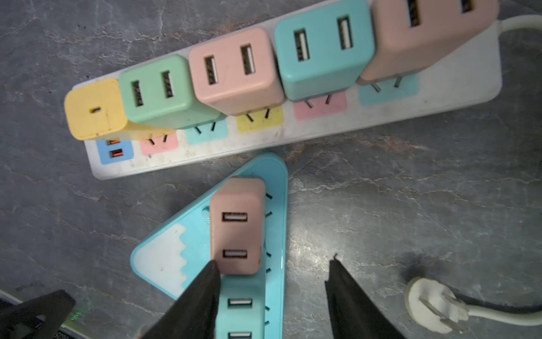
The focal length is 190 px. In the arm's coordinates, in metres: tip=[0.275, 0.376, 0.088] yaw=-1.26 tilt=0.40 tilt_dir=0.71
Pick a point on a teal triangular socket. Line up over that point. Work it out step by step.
Teal triangular socket: pixel (272, 205)
Spot straight below the gripper: (282, 234)
Gap right in the image ≈ -0.007 m
Gap up in the image ≈ 0.021 m
Image right, in the arm's axes = (cos(yaw), sin(yaw)) = (cos(-1.26), sin(-1.26)) = (0.306, -0.952)
Image up, in the arm's axes = (-sin(yaw), cos(yaw)) = (0.952, 0.306)
Move = gap right × image right + gap up × image up = -0.007 × (0.306, -0.952) + 0.021 × (0.952, 0.306) = (0.018, 0.013) m
Goal = tip + move = (0.275, 0.376) + (0.018, 0.013) = (0.293, 0.389) m
Length of the move = √(0.018² + 0.013²) = 0.022 m
Lined up already (within 0.02 m)? 0.022 ≥ 0.02, so no
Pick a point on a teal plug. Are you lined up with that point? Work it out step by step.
Teal plug: pixel (240, 308)
Spot straight below the gripper: (282, 234)
Gap right in the image ≈ -0.017 m
Gap up in the image ≈ -0.019 m
Image right, in the arm's axes = (cos(yaw), sin(yaw)) = (cos(-1.26), sin(-1.26)) = (0.306, -0.952)
Image up, in the arm's axes = (-sin(yaw), cos(yaw)) = (0.952, 0.306)
Move = gap right × image right + gap up × image up = -0.017 × (0.306, -0.952) + (-0.019) × (0.952, 0.306) = (-0.023, 0.010) m
Goal = tip + move = (0.275, 0.376) + (-0.023, 0.010) = (0.252, 0.386) m
Length of the move = √((-0.023)² + 0.010²) = 0.025 m
Lined up (within 0.02 m)? 0.025 ≥ 0.02, so no
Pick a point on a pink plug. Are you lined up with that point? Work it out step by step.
Pink plug: pixel (238, 226)
Spot straight below the gripper: (282, 234)
Gap right in the image ≈ -0.018 m
Gap up in the image ≈ 0.022 m
Image right, in the arm's axes = (cos(yaw), sin(yaw)) = (cos(-1.26), sin(-1.26)) = (0.306, -0.952)
Image up, in the arm's axes = (-sin(yaw), cos(yaw)) = (0.952, 0.306)
Move = gap right × image right + gap up × image up = -0.018 × (0.306, -0.952) + 0.022 × (0.952, 0.306) = (0.015, 0.024) m
Goal = tip + move = (0.275, 0.376) + (0.015, 0.024) = (0.290, 0.400) m
Length of the move = √(0.015² + 0.024²) = 0.028 m
Lined up (within 0.02 m)? 0.028 ≥ 0.02, so no
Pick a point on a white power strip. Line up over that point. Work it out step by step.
White power strip: pixel (439, 97)
Spot straight below the gripper: (282, 234)
Gap right in the image ≈ 0.095 m
Gap up in the image ≈ 0.088 m
Image right, in the arm's axes = (cos(yaw), sin(yaw)) = (cos(-1.26), sin(-1.26)) = (0.306, -0.952)
Image up, in the arm's axes = (-sin(yaw), cos(yaw)) = (0.952, 0.306)
Move = gap right × image right + gap up × image up = 0.095 × (0.306, -0.952) + 0.088 × (0.952, 0.306) = (0.113, -0.064) m
Goal = tip + move = (0.275, 0.376) + (0.113, -0.064) = (0.388, 0.312) m
Length of the move = √(0.113² + (-0.064)²) = 0.130 m
Lined up already (within 0.02 m)? 0.130 ≥ 0.02, so no
